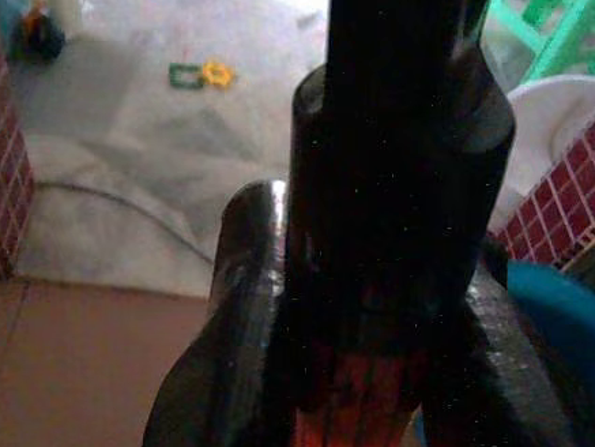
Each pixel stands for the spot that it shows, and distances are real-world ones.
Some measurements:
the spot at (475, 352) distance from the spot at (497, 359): 0.1 inches
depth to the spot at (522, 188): 46.3 inches
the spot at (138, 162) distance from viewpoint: 42.0 inches
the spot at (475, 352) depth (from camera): 2.6 inches
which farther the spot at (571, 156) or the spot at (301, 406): the spot at (571, 156)
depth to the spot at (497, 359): 2.5 inches
